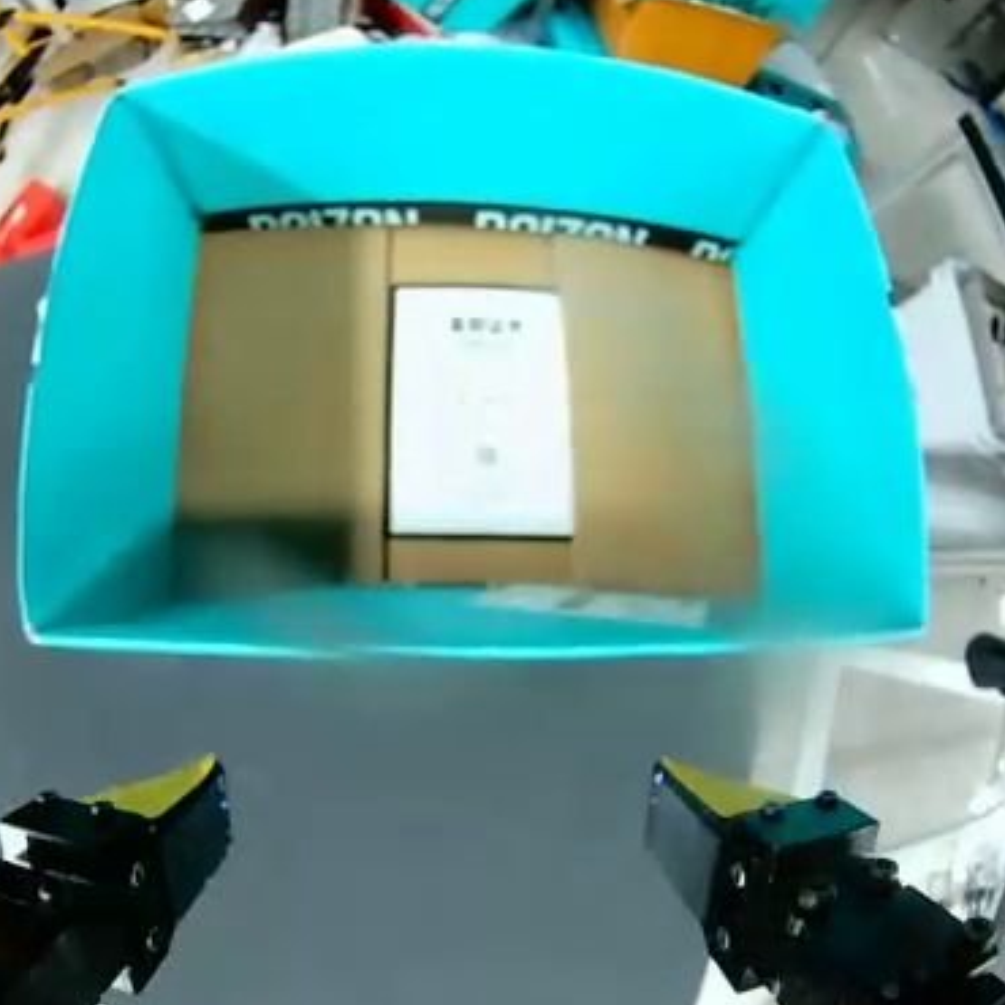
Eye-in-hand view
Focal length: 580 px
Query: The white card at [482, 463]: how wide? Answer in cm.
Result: 11.0 centimeters
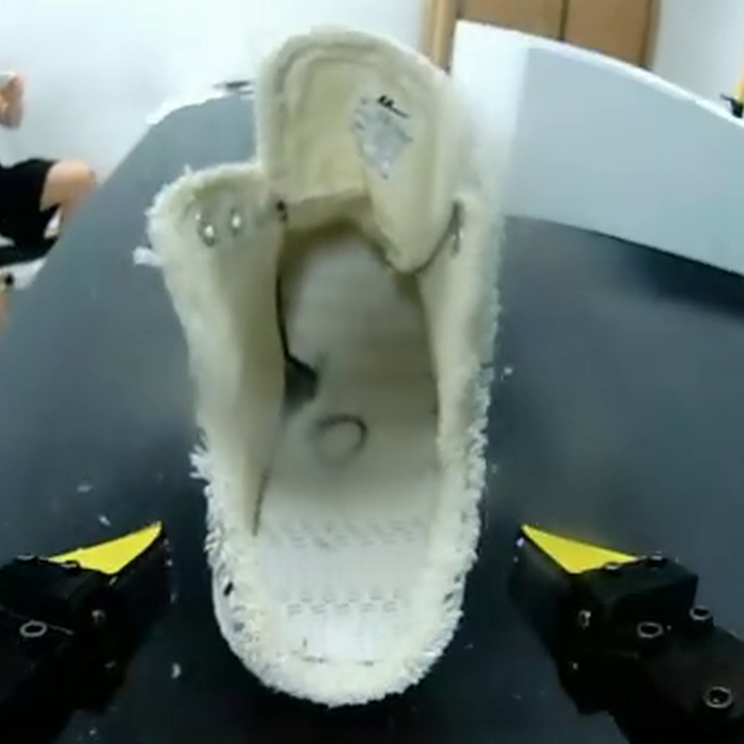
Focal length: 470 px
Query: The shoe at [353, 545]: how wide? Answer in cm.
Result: 7.9 centimeters
